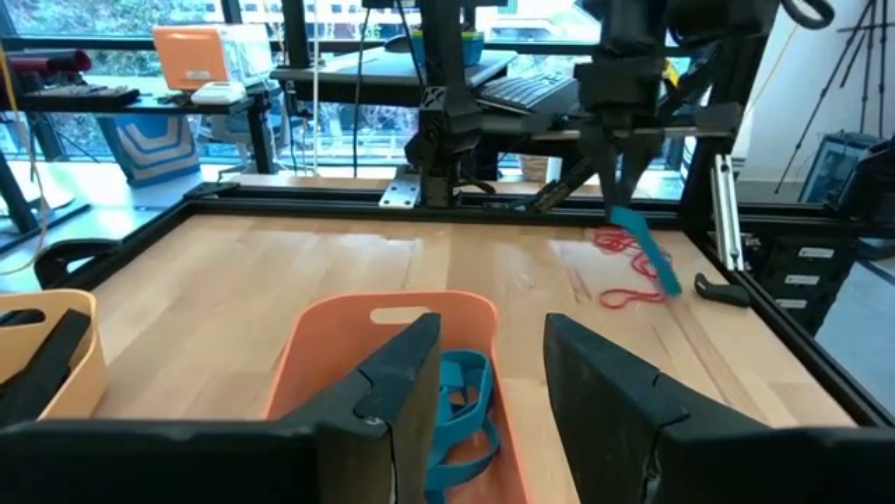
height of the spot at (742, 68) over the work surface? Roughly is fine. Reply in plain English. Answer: Its height is 8 inches.
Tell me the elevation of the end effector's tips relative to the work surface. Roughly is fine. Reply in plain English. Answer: I'd estimate 8 inches.
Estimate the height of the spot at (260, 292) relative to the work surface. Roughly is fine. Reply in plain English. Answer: Its height is 0 inches.
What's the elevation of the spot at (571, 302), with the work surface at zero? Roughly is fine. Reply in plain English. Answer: Its height is 0 inches.
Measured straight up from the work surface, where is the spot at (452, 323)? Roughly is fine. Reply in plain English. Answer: It's 2 inches up.
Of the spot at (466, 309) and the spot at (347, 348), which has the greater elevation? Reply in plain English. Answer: It's the spot at (466, 309).
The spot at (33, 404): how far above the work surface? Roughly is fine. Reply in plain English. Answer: Its height is 2 inches.
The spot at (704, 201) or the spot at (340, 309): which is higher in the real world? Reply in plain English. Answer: It's the spot at (340, 309).
